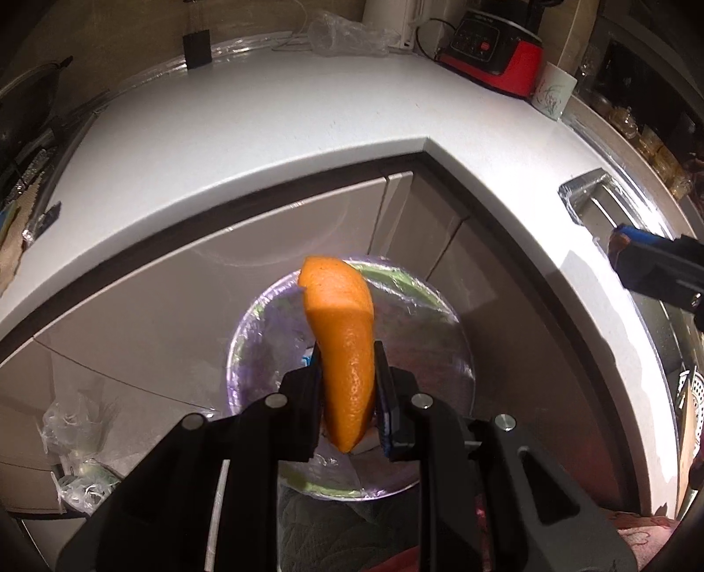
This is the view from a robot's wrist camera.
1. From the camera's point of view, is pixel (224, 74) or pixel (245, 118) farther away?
pixel (224, 74)
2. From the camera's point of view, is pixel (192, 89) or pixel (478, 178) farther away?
pixel (192, 89)
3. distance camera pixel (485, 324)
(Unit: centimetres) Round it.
27
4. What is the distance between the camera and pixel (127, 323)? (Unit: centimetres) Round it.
22
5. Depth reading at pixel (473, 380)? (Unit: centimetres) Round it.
27
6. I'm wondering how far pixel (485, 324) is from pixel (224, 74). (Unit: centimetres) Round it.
55
